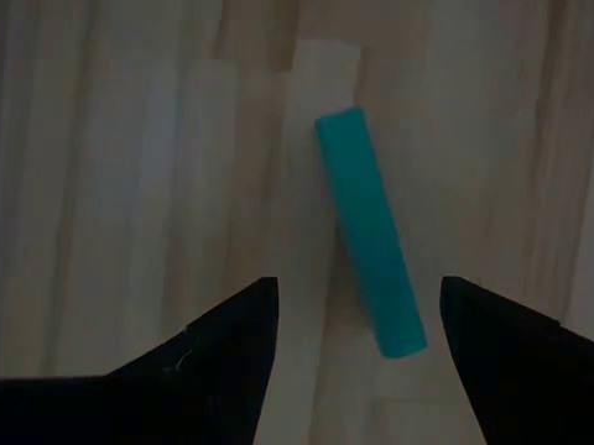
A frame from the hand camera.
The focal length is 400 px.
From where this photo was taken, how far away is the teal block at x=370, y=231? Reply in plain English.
The depth of the teal block at x=370, y=231 is 0.117 metres.
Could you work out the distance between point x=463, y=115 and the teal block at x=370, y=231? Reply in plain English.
Point x=463, y=115 and the teal block at x=370, y=231 sit about 0.059 metres from each other.
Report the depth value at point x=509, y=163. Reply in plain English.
The depth of point x=509, y=163 is 0.139 metres.
